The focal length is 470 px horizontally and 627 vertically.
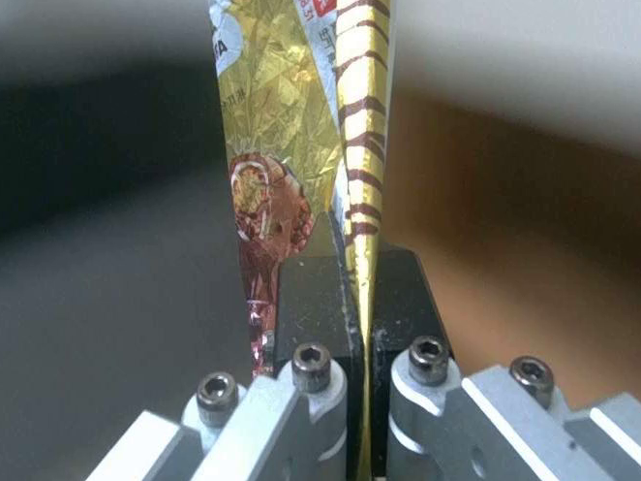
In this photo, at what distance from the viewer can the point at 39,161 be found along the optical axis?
0.303 metres

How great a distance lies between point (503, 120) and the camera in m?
0.371

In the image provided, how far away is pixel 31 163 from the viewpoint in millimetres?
300

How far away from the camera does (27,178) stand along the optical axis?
301 millimetres

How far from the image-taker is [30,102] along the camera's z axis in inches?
11.10

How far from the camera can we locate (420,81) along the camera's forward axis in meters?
0.411

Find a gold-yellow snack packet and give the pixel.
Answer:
(293,79)

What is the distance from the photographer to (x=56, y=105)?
0.294 meters
